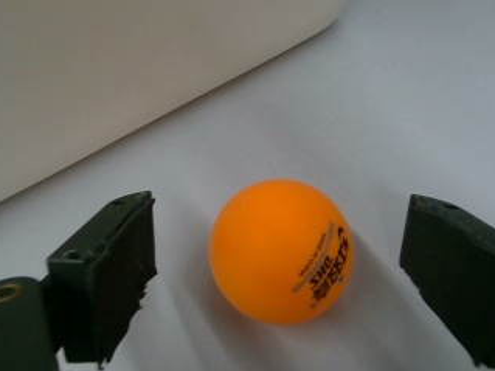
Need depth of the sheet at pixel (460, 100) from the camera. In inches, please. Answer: Around 5.9 in
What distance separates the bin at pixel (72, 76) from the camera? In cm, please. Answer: Around 10.6 cm
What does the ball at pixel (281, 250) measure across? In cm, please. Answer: Around 3.8 cm
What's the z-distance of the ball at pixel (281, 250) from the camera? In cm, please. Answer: Around 8.0 cm
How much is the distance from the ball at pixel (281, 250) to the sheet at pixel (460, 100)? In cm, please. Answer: Around 12.5 cm
